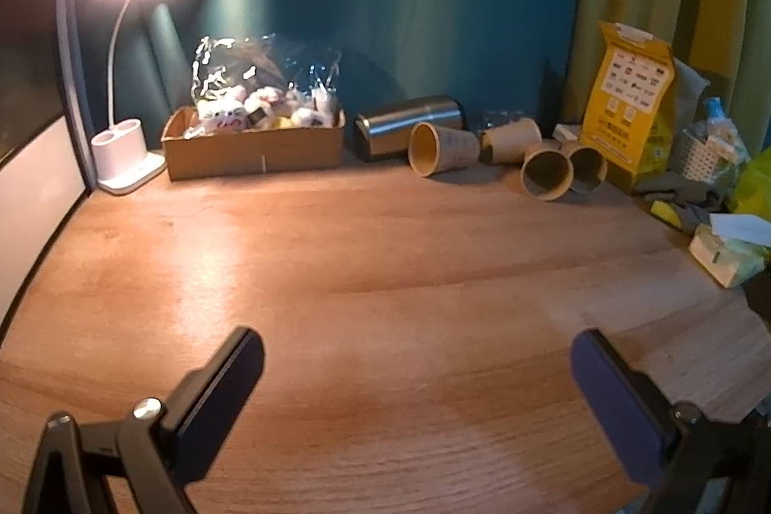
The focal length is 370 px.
Side to side, the width of the tan paper cup at (438, 150) is about 6.1cm.
A ruler laid along the tan paper cup at (438, 150) would read about 10.1cm.
Measured in 3D, the distance from the cardboard box at (303, 147) to the tan paper cup at (438, 150) is 18.0cm.
